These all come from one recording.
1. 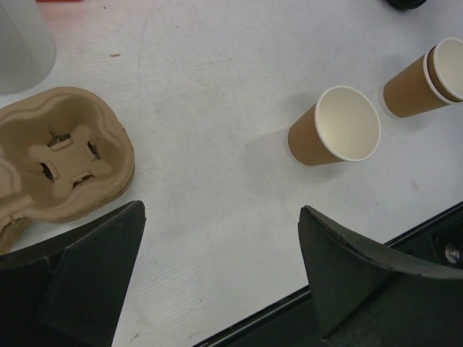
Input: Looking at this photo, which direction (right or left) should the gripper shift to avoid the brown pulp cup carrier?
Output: right
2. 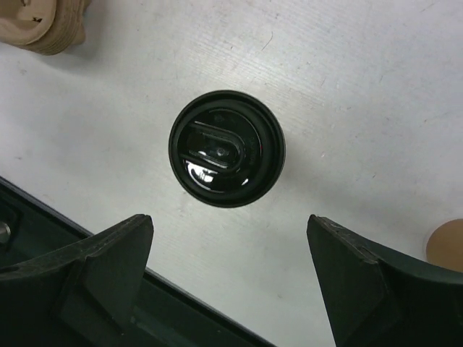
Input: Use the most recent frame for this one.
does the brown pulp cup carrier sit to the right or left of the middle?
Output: left
